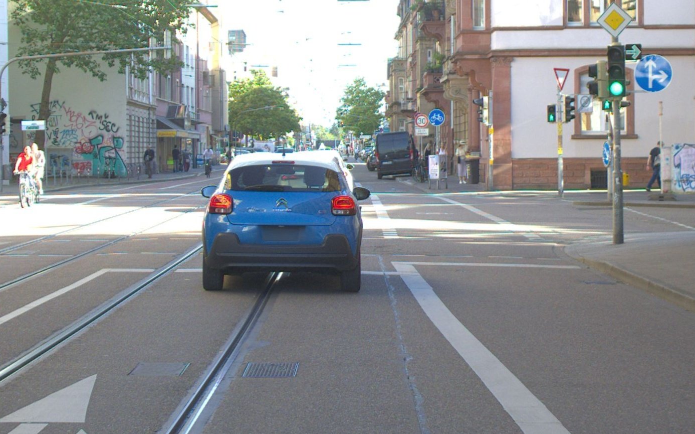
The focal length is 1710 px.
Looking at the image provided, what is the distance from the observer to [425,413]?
9.91m

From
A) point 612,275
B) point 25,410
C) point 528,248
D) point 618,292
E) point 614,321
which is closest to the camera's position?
point 25,410

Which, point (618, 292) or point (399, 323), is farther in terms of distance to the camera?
point (618, 292)

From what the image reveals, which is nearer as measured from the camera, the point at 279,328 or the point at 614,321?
the point at 279,328

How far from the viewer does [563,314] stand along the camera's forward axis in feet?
52.5

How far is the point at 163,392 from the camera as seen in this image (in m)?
10.6

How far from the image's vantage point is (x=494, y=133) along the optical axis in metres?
72.0

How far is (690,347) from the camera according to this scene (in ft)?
44.5

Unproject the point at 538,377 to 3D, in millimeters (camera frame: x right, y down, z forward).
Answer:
(1269, 1062, 11418)

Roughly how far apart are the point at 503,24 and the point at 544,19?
210cm

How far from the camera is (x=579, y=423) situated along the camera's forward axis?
381 inches

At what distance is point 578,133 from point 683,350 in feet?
154

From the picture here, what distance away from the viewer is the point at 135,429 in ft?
30.5

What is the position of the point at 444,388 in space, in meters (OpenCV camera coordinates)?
(0.62, 1.08, 10.87)

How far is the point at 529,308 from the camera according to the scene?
16.6 meters

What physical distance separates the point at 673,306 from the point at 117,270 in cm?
690

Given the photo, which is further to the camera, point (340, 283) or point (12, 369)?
point (340, 283)

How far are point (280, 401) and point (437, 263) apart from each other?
12624 mm

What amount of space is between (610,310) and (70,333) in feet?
17.9

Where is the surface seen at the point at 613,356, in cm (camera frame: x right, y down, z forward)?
(197, 103, 1271)

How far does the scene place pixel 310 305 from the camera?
54.0 feet

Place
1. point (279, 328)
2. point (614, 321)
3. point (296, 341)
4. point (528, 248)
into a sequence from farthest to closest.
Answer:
1. point (528, 248)
2. point (614, 321)
3. point (279, 328)
4. point (296, 341)

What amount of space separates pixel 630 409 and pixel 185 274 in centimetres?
1048
